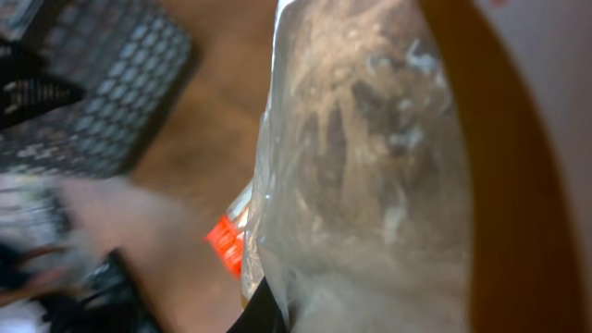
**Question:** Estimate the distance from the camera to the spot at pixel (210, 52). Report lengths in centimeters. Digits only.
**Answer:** 62.4

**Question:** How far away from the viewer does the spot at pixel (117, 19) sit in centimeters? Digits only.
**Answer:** 46.0

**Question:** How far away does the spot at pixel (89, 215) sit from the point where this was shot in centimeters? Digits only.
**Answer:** 68.0

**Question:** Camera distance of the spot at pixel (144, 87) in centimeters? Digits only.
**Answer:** 55.6

